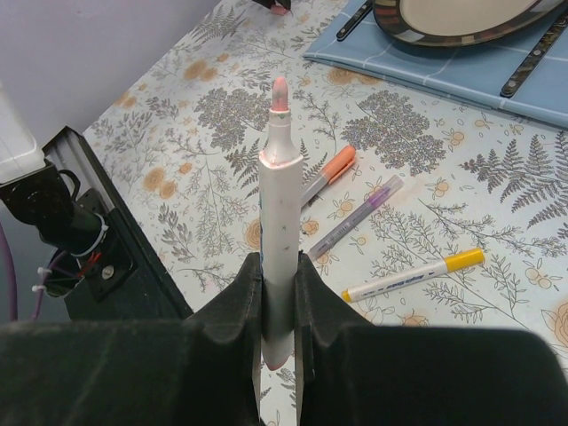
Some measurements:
Prompt: Which of pixel (364, 138) and pixel (315, 51) is the camera farther from?
Response: Pixel (315, 51).

Prompt: what is distance of pixel (89, 273) to the camera
Response: 46.7 cm.

Prompt: Check whether pixel (87, 230) lies at a greater depth than pixel (324, 193). Return a boolean.
Response: True

Prompt: Depth of pixel (11, 310) minus depth of pixel (306, 155)?
Response: 8.7 cm.

